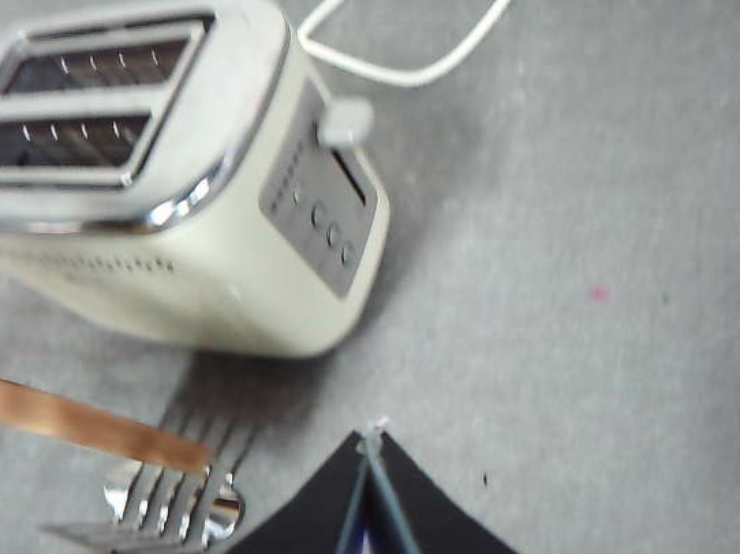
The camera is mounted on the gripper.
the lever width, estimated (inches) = 1.2
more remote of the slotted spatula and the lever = slotted spatula
